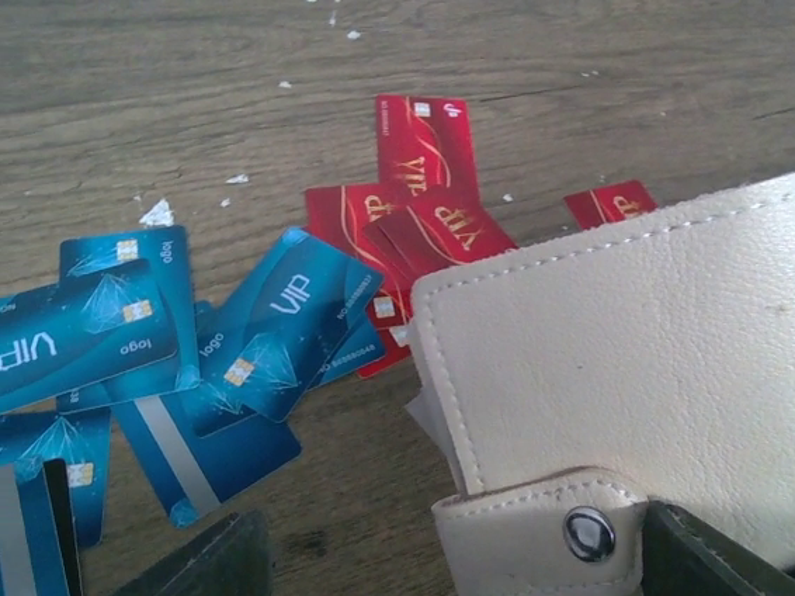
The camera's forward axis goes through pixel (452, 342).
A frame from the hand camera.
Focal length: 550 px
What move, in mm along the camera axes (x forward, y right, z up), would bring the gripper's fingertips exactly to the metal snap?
(-3, 22, 2)
